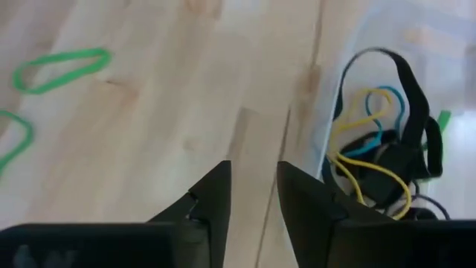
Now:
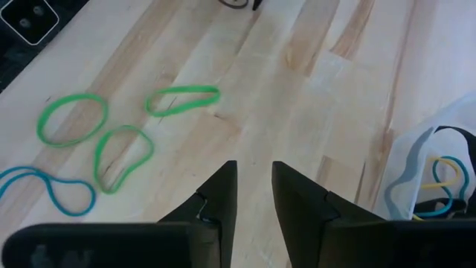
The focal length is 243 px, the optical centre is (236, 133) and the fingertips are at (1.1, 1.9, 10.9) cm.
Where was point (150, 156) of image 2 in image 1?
[29, 142]
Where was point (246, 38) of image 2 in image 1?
out of view
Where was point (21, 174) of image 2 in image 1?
out of view
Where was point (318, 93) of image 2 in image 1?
[231, 36]
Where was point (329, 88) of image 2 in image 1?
[244, 29]
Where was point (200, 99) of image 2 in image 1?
[86, 65]
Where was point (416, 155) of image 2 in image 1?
[341, 89]
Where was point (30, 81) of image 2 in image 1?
out of view
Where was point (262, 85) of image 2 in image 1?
[162, 38]
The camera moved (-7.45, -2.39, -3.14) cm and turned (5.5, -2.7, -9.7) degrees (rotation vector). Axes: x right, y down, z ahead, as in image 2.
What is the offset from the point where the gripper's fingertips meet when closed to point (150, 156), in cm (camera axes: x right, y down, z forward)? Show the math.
Match in image 1: (29, 142)
Lens distortion: small
With the camera's turn undone = (29, 142) rotated by (-5.5, 2.7, 9.7) degrees = (47, 132)
Shift in x = 47 − 150 = -103 px
Pixels from centre = 47 − 236 = -189 px
Depth = (focal length × move right − pixels from centre × move ahead) / shift = (243 × (-7.45) − (-189) × (-3.14)) / (-103) = (-1810.35 − 593.46) / (-103) = -2403.81 / (-103) = 23.3 cm
Right of the camera = (x − centre x) × depth / focal length = (150 − 236) × 23.3 / 243 = -8.2 cm
Down from the camera = (y − centre y) × depth / focal length = (156 − 133) × 23.3 / 243 = 2.2 cm
From the fingertips = (right, down, depth) − fingertips = (-8.2, 2.2, 23.3) − (1.1, 1.9, 10.9) = (-9.3, 0.3, 12.4) cm
Would closing now pinch that exact spot? no
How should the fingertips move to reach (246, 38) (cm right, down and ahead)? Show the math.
Match in image 1: out of view, so can't triangulate
Estimated depth ≈ 29.0 cm
Right of the camera = (x − centre x) × depth / focal length = (246 − 236) × 29.0 / 243 = 1.2 cm
Down from the camera = (y − centre y) × depth / focal length = (38 − 133) × 29.0 / 243 = -11.3 cm
From the fingertips = (right, down, depth) − fingertips = (1.2, -11.3, 29.0) − (1.1, 1.9, 10.9) = (0.1, -13.2, 18.1) cm
Would closing now pinch that exact spot? no
